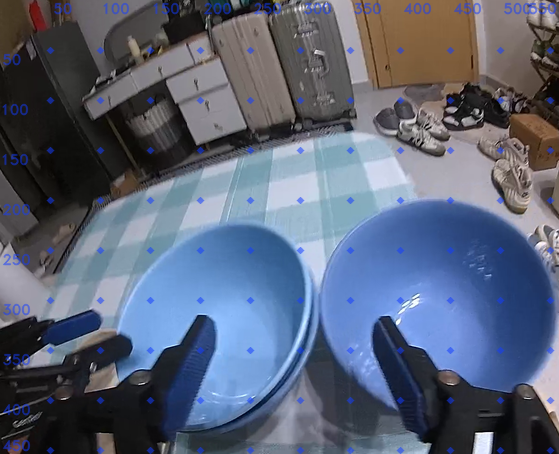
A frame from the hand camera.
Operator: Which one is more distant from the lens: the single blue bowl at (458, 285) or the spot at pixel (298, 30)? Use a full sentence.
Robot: Between the single blue bowl at (458, 285) and the spot at pixel (298, 30), the object deeper in the scene is the spot at pixel (298, 30).
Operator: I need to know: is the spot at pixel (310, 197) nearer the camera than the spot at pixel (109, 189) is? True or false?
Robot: true
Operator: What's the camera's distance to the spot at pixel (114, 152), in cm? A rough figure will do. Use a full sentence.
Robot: Looking through the camera, the spot at pixel (114, 152) is about 207 cm away.
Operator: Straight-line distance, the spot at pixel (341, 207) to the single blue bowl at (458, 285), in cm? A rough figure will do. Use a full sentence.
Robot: The distance separating the spot at pixel (341, 207) and the single blue bowl at (458, 285) is roughly 21 cm.
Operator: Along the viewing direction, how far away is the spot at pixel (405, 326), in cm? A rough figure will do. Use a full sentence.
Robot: The distance from the camera to the spot at pixel (405, 326) is 24 cm.
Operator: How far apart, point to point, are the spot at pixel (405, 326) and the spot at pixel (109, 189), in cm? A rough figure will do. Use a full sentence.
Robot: The distance from the spot at pixel (405, 326) to the spot at pixel (109, 189) is 248 cm.
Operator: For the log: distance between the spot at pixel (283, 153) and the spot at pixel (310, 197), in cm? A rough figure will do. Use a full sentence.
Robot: A straight line from the spot at pixel (283, 153) to the spot at pixel (310, 197) would be 17 cm long.
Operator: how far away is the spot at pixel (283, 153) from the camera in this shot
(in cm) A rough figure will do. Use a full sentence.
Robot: In this image, the depth of the spot at pixel (283, 153) is roughly 57 cm.
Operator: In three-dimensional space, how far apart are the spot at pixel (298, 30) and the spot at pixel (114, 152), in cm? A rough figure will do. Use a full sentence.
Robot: distance from the spot at pixel (298, 30) to the spot at pixel (114, 152) is roughly 172 cm
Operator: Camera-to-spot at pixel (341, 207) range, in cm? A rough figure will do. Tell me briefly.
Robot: The depth of the spot at pixel (341, 207) is 40 cm.
